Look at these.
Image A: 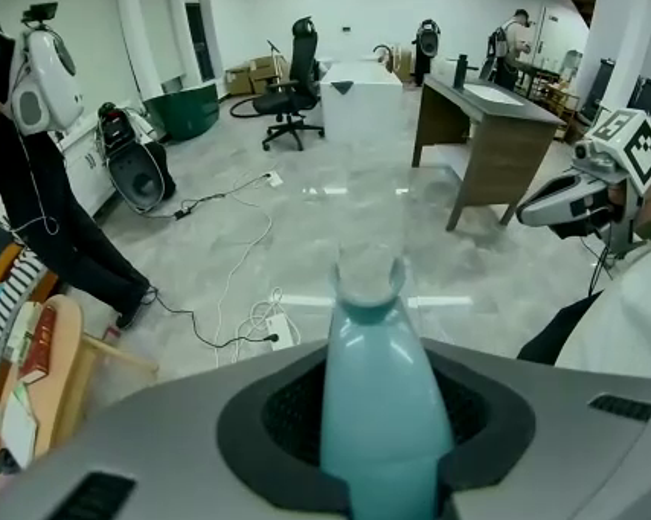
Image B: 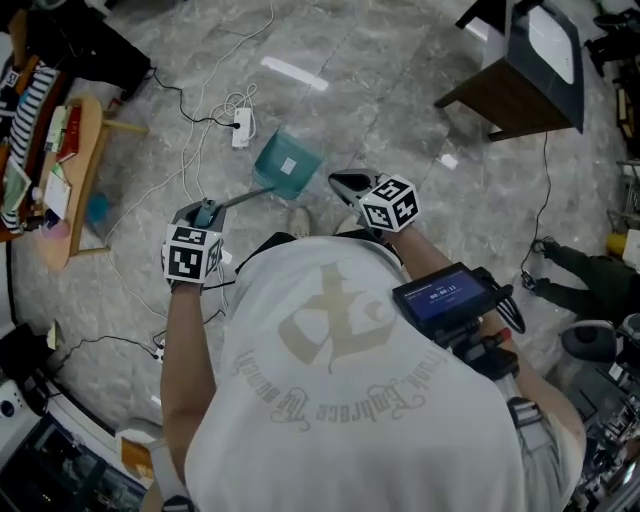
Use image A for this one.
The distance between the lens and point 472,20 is 8 feet.
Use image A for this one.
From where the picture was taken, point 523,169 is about 3 feet away.
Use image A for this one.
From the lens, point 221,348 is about 3 feet away.
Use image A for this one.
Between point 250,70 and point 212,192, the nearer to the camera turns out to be point 212,192.
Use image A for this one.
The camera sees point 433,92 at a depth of 4 feet.
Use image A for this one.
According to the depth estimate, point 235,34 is 10 feet from the camera.
